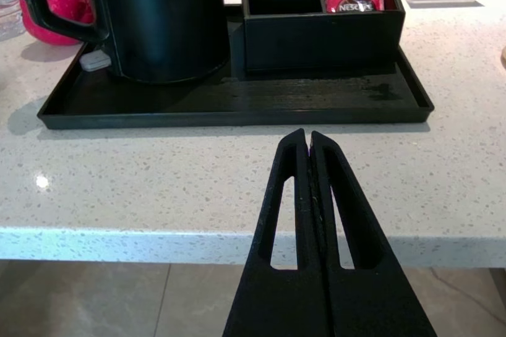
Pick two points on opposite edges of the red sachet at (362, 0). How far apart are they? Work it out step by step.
Physical span ≈ 6.4 cm
Edges: (325, 0), (383, 0)
Span in the image = 383 - 325 = 58 px
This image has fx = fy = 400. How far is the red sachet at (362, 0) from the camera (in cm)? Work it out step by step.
Depth = focal length * physical span / span in the image = 400 * 6.4 / 58 = 44.1 cm
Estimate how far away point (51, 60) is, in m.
0.457
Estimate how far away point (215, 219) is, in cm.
29.7
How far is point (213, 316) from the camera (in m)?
1.121
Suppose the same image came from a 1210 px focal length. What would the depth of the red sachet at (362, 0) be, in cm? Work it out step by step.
Depth = focal length * physical span / span in the image = 1210 * 6.4 / 58 = 133.5 cm
